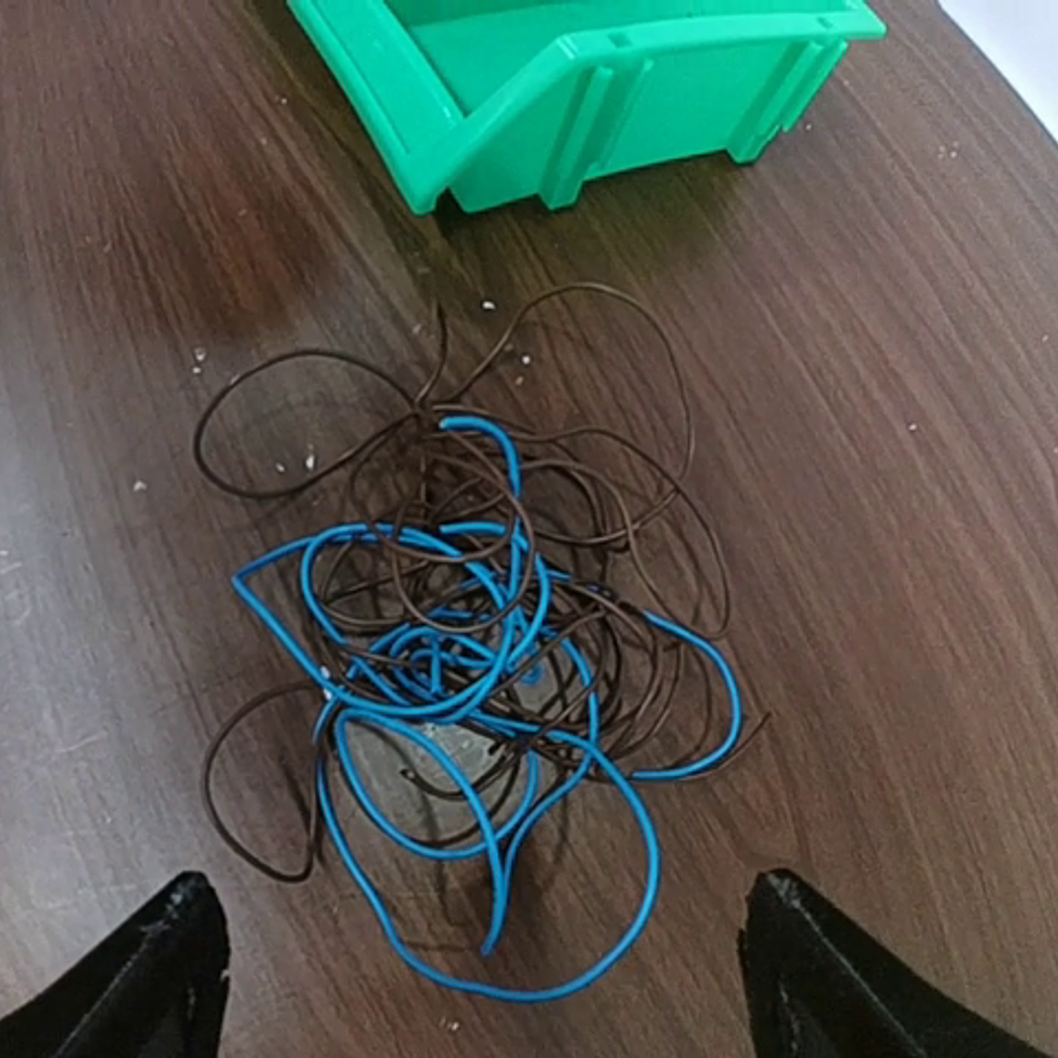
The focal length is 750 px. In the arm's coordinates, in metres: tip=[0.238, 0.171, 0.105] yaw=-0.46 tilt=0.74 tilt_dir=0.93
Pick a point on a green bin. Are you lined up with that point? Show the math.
Green bin: at (699, 89)
Where the gripper would land if lowered straight down: (433, 857)
Error right in the picture ~ 0.084 m
Error up in the picture ~ 0.223 m
Picture right, in the arm's axes = (cos(yaw), sin(yaw)) = (cos(-0.46), sin(-0.46)) = (0.896, -0.444)
Picture up, in the arm's axes = (-sin(yaw), cos(yaw)) = (0.444, 0.896)
Move = error right * picture right + error up * picture up = 0.084 * (0.896, -0.444) + 0.223 * (0.444, 0.896) = (0.174, 0.163) m
Target = tip + move = (0.238, 0.171) + (0.174, 0.163) = (0.412, 0.334) m
Distance to move = sqrt(0.174**2 + 0.163**2) = 0.238 m
Lined up (within 0.02 m)? 0.238 >= 0.02, so no
